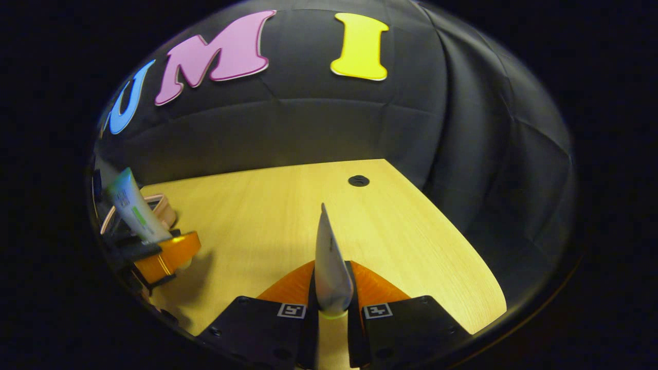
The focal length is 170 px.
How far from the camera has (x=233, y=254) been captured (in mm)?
221

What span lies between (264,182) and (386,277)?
38.0cm

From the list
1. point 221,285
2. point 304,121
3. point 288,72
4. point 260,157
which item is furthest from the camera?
point 260,157

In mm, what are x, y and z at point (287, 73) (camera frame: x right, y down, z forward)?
(-104, -325, 302)

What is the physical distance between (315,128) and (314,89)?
12.7cm

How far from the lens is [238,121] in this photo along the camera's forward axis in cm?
35.9

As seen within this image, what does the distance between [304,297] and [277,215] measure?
252 millimetres

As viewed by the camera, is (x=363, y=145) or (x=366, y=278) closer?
(x=366, y=278)

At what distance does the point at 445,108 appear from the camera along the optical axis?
431mm

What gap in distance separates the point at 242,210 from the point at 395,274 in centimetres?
31.8

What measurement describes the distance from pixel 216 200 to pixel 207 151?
189 mm

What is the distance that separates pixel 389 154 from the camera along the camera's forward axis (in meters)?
0.532

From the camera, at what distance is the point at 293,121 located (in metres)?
0.399

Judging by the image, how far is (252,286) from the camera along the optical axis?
0.174 meters

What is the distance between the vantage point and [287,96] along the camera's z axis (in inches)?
13.67

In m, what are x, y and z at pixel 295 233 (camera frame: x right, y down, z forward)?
(-0.058, 0.084, 0.270)

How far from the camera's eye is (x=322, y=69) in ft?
1.022

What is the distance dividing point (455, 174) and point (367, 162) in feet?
1.159

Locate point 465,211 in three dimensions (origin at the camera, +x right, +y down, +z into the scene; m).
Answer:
(0.542, 0.101, 0.494)

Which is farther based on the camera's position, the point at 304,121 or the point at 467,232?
the point at 467,232

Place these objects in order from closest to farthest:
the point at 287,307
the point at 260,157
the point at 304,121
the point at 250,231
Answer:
the point at 287,307
the point at 250,231
the point at 304,121
the point at 260,157

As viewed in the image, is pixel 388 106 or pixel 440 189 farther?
pixel 440 189

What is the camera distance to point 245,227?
278 millimetres
